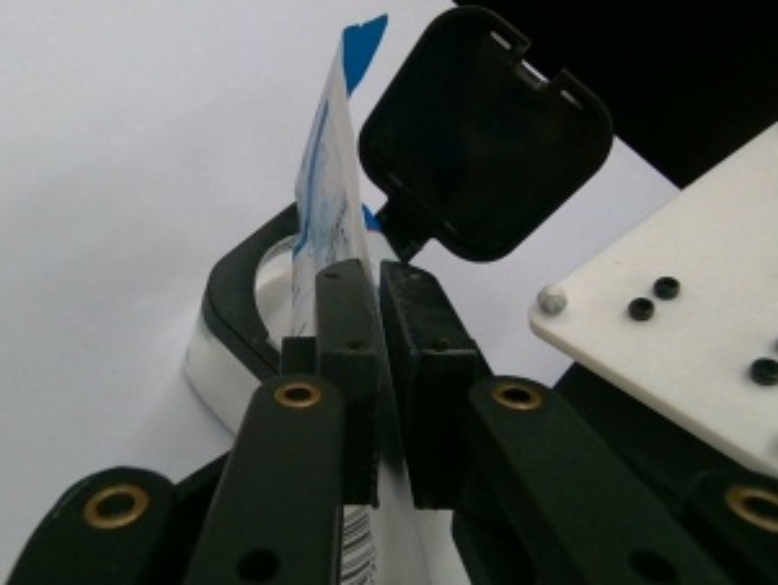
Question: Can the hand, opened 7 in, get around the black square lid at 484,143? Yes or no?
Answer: yes

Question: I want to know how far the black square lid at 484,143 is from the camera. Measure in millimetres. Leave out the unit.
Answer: 195

